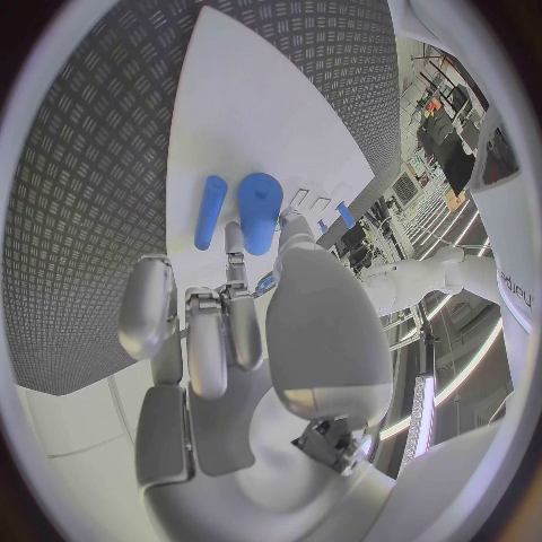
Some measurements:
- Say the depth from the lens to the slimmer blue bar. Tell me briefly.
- About 8.9 cm.
